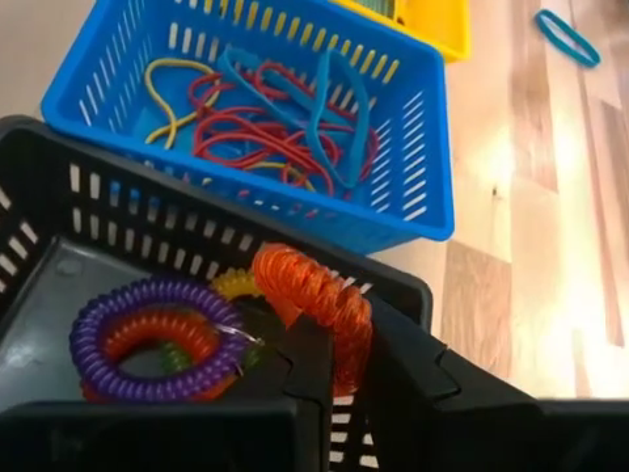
The blue basket at (413, 156) closer than 30 cm to the lens?
=> Yes.
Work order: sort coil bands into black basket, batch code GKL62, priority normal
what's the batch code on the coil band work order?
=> The batch code is GKL62.
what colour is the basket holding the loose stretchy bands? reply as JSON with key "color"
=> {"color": "blue"}
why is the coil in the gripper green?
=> It isn't green, the coil in the gripper is orange.
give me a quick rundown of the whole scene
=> A black gripper is holding an orange coil over a black basket with more coloured coils in it. Next to it is a blue basket of red, yellow and blue bands, with part of a yellow container behind. It's all on a wooden surface, with one blue-green band lying loose.
